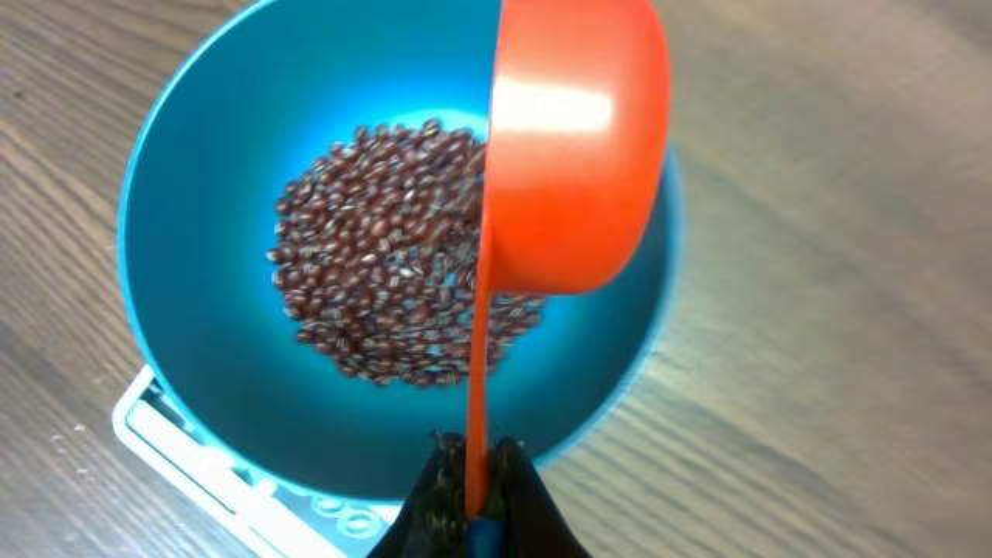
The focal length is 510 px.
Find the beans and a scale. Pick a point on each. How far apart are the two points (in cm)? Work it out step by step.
Beans: pixel (389, 264), depth: about 20.0 cm
Scale: pixel (172, 434), depth: about 22.0 cm
Difference across the image: about 12.5 cm
Depth difference = 22.0 - 20.0 = 2.0 cm
Distance = sqrt(difference across the image^2 + depth difference^2) = sqrt(12.5^2 + 2.0^2) = 12.7 cm
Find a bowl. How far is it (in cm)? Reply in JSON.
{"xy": [172, 186], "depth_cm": 16.3}
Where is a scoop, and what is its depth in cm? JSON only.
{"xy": [574, 155], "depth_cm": 9.1}
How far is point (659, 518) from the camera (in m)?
0.23
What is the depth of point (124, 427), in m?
0.22
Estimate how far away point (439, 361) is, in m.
0.20
